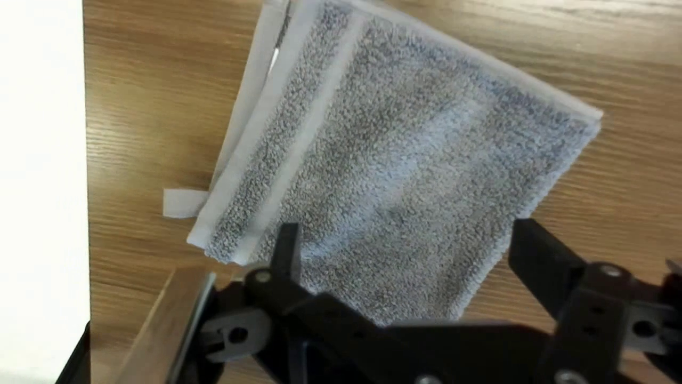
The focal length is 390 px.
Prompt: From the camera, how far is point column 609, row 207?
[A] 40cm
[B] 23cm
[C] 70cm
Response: B

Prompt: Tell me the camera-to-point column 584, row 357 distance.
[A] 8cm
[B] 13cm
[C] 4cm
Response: A

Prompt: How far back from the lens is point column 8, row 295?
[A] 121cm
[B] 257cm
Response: A

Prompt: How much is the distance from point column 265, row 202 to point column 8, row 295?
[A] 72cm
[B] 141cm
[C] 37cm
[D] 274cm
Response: B

